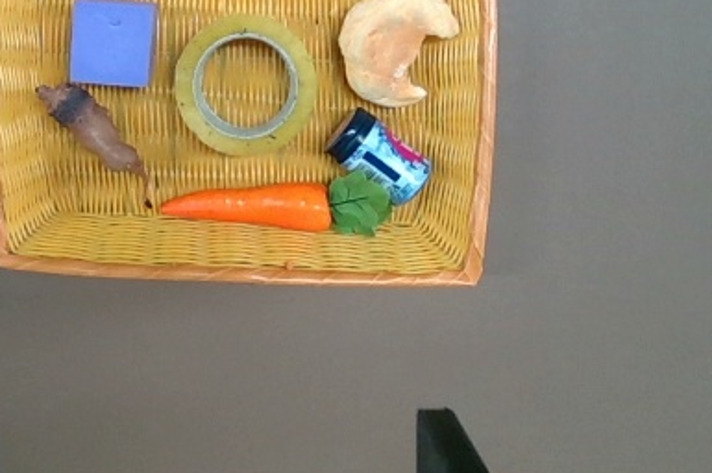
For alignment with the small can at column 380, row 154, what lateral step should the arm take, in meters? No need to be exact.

Right: 0.11 m.

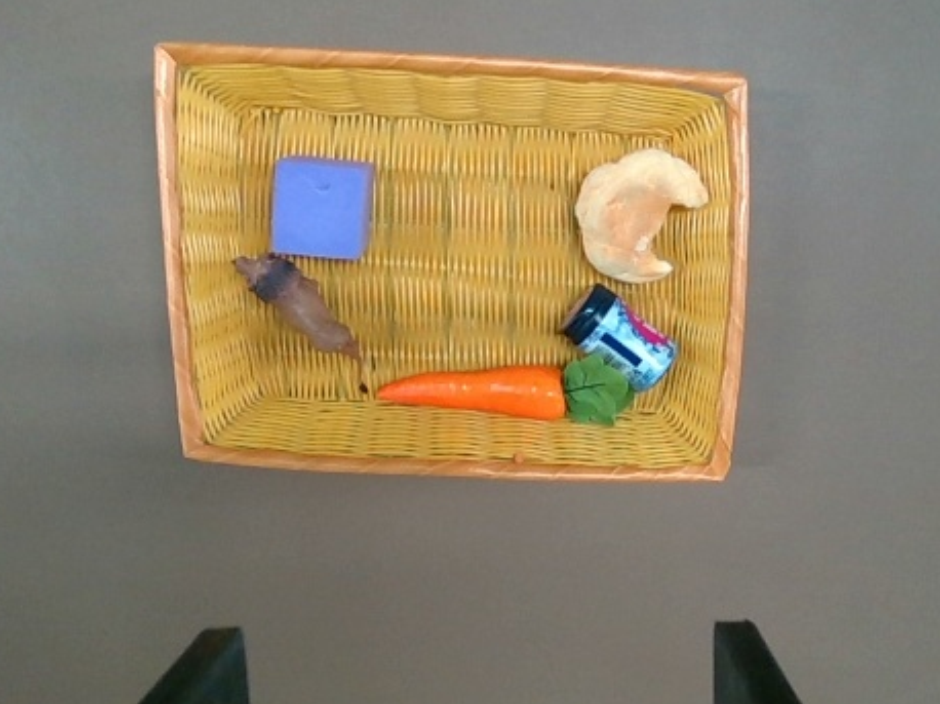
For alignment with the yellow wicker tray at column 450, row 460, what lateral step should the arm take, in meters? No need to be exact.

Left: 0.05 m.

